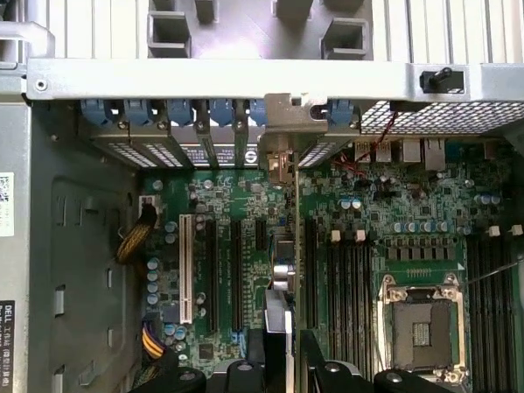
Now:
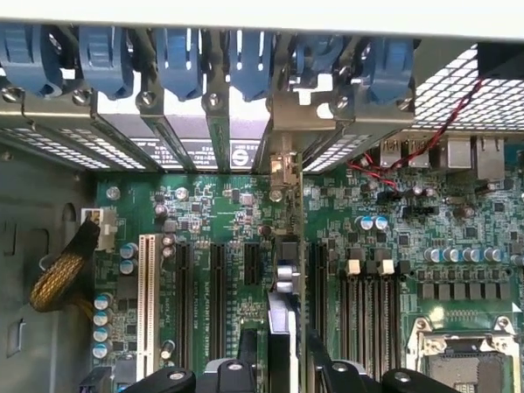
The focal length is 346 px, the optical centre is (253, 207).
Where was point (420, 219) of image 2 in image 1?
[387, 200]
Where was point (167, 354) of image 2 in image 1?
[201, 301]
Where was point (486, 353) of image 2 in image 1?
[437, 300]
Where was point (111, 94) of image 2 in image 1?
[182, 124]
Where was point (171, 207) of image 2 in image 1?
[200, 195]
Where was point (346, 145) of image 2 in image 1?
[323, 148]
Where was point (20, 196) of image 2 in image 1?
[107, 186]
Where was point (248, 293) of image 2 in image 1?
[258, 257]
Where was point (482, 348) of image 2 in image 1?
[434, 297]
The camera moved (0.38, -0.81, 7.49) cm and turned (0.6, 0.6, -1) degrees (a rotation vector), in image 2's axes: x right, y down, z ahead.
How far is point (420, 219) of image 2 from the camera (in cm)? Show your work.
In image 1: (387, 200)
Lens distortion: small
With the camera's turn undone = (387, 200) rotated by (-0.6, -0.6, 1) degrees = (383, 206)
Disparity in x = 383 - 420 = -37 px
Pixels from centre = 383 - 253 = 130 px
Depth = (focal length × move right - pixels from centre × move ahead) / disparity = (346 × 0.38 - 130 × 7.49) / (-37) = (131.48 - 973.7) / (-37) = -842.22 / (-37) = 22.8 cm
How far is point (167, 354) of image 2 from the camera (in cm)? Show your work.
In image 1: (201, 301)
Lens distortion: small
With the camera's turn undone = (201, 301) rotated by (-0.6, -0.6, 1) degrees = (195, 304)
Disparity in y = 304 - 354 = -50 px
Pixels from centre = 304 - 207 = 97 px
Depth = (focal length × move down - pixels from centre × move ahead) / disparity = (346 × (-0.81) - 97 × 7.49) / (-50) = (-280.26 - 726.53) / (-50) = -1006.79 / (-50) = 20.1 cm
